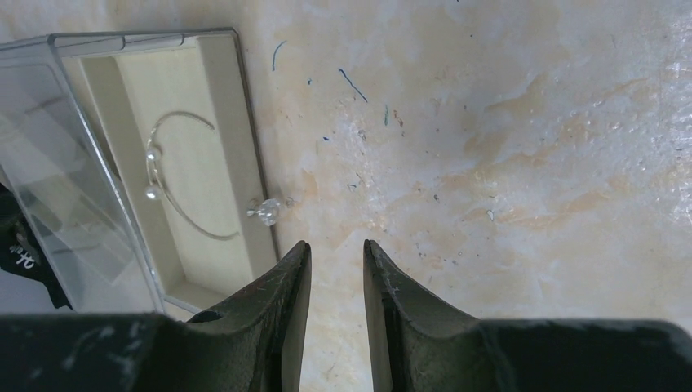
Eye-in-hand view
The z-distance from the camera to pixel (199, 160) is 28.2 cm.
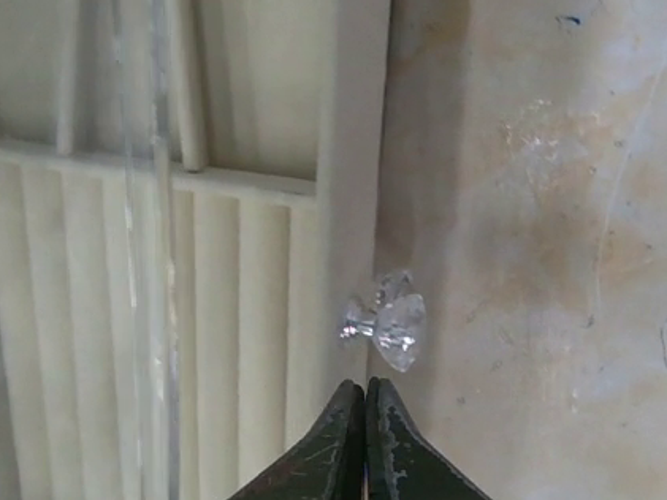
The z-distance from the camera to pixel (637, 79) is 17.8 cm.
